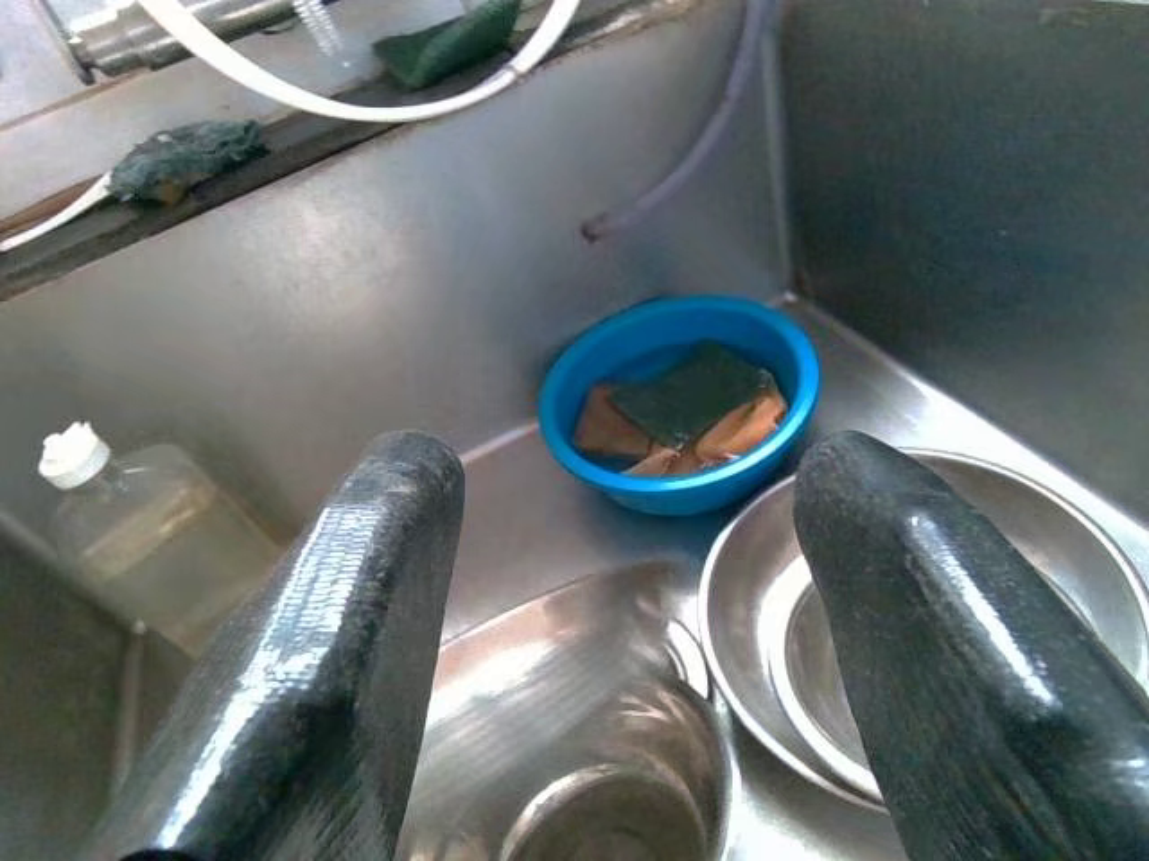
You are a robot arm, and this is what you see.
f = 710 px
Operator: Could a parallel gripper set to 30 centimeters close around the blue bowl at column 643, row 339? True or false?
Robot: true
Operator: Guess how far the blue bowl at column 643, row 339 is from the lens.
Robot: 45.4 centimeters
